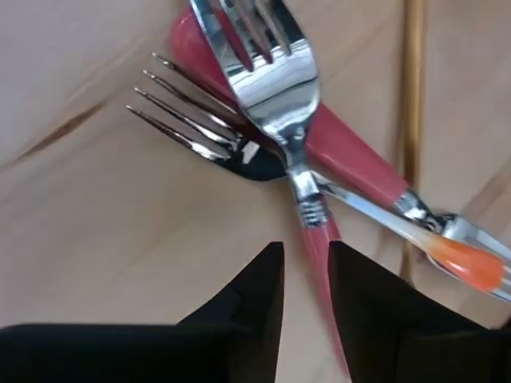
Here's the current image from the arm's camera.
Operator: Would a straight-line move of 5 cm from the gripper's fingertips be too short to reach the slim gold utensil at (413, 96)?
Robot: Yes
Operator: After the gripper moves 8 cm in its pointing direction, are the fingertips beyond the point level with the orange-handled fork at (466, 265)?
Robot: Yes
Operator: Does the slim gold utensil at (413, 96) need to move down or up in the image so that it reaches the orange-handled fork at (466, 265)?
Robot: down
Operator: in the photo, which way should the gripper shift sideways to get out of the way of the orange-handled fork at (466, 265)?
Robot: left
